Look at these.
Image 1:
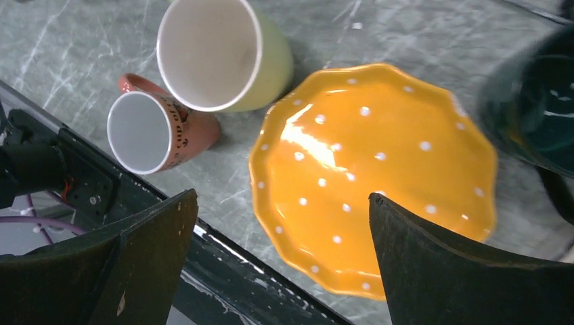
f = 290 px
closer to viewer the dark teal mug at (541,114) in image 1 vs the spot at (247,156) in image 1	dark teal mug at (541,114) in image 1
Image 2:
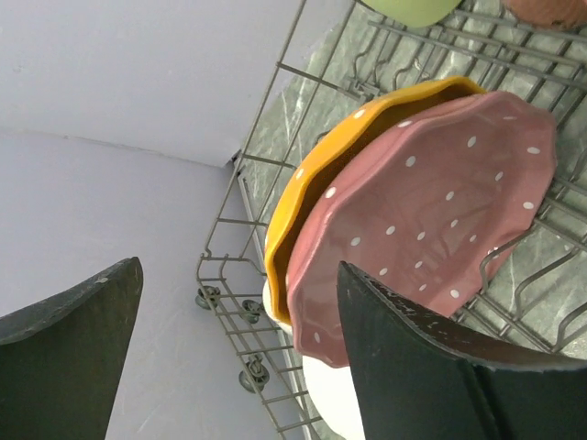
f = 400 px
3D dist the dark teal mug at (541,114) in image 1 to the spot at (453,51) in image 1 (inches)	3.2
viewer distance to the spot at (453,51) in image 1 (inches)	9.4
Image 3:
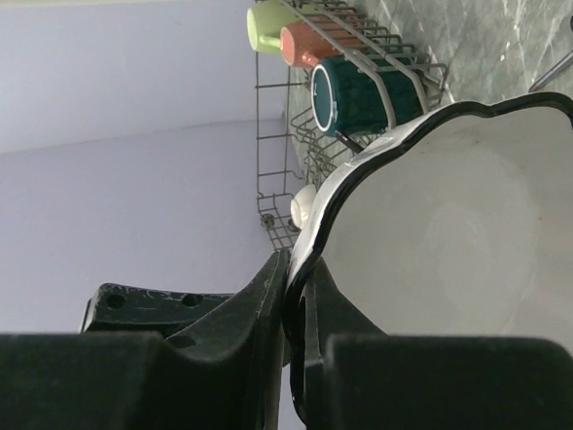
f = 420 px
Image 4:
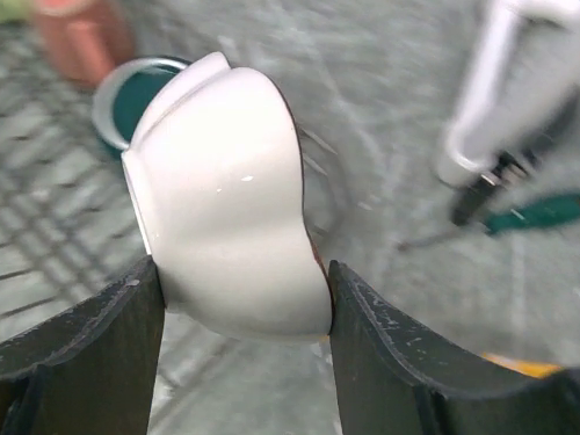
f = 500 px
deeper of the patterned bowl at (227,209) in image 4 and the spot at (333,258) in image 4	spot at (333,258) in image 4
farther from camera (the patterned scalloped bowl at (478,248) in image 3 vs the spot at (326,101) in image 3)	spot at (326,101) in image 3
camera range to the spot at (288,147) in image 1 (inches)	10.5
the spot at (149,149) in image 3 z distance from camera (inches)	36.5
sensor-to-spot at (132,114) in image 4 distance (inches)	12.0
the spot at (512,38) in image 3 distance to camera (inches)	12.0
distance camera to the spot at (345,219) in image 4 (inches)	15.7
